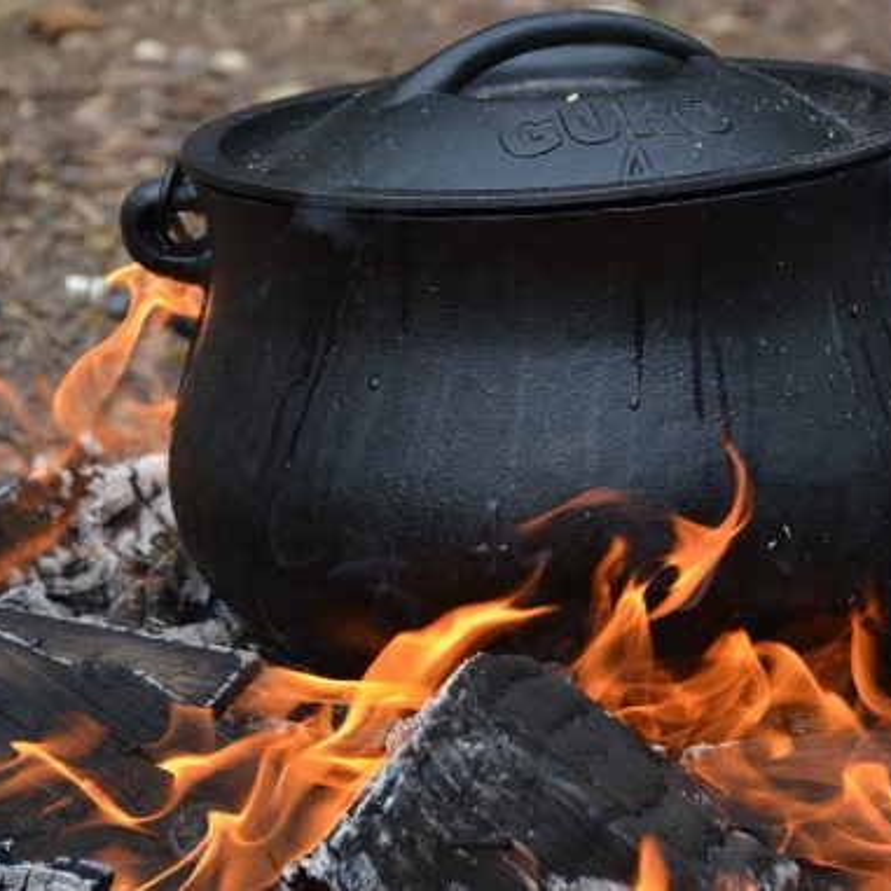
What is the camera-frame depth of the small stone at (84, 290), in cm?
491.8
